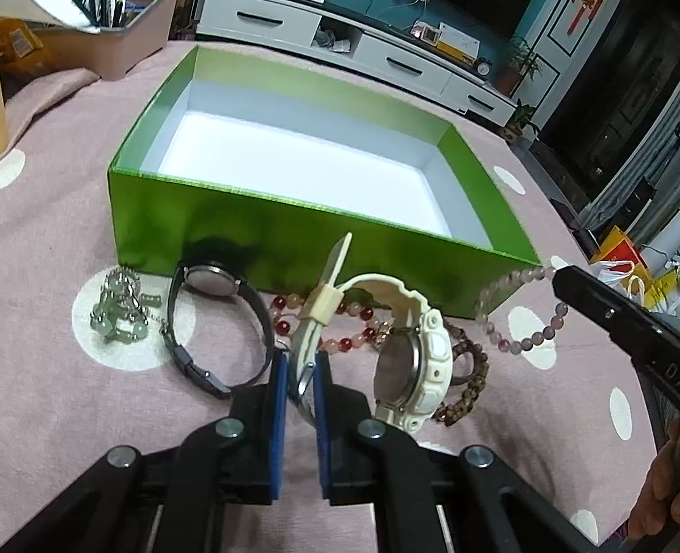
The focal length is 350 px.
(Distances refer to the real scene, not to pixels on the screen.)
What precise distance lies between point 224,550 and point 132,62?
0.48m

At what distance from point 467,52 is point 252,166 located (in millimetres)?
2331

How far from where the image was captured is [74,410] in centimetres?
12.2

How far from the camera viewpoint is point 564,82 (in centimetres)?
208.9

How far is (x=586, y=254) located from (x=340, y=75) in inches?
78.96

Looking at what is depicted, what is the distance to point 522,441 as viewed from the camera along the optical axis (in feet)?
0.72

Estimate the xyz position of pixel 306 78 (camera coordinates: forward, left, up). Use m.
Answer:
(0.289, 0.027, 0.185)

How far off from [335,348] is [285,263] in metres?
0.06

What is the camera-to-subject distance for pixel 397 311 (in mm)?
131

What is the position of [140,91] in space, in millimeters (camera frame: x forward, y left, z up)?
(293, 209, 202)

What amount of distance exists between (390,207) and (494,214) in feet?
0.32

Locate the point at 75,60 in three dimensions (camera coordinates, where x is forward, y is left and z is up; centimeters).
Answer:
(24.7, 28.4, 24.4)

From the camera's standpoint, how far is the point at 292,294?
0.21m

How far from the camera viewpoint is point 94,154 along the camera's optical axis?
0.713 feet

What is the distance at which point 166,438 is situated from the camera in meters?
0.14

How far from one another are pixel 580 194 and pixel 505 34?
128.6cm

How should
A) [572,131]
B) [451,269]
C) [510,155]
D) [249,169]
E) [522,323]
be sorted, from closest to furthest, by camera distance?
[451,269] < [249,169] < [522,323] < [510,155] < [572,131]

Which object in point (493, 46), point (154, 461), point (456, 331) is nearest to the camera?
point (154, 461)

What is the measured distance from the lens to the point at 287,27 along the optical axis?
1.43m

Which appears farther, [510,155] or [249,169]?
[510,155]

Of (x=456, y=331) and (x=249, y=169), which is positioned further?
(x=249, y=169)

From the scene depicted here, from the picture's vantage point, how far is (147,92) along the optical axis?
0.30m

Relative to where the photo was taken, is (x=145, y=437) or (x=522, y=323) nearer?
(x=145, y=437)
